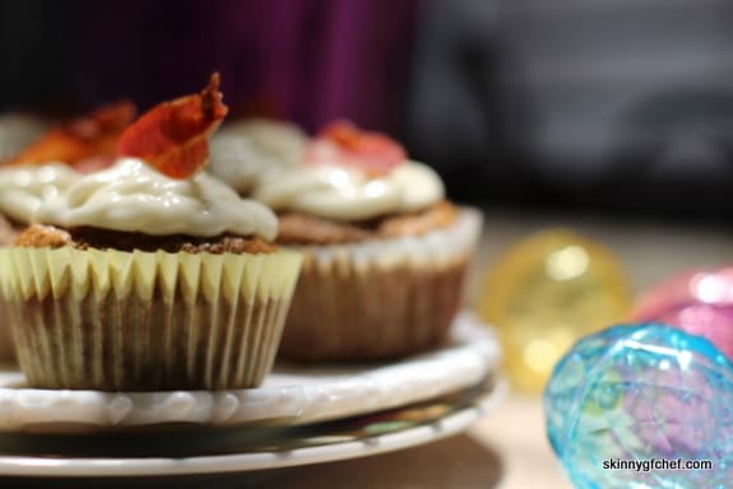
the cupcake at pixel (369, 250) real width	0.060 meters.
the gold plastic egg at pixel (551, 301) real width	0.042 meters.
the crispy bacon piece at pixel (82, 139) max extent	0.035 meters.
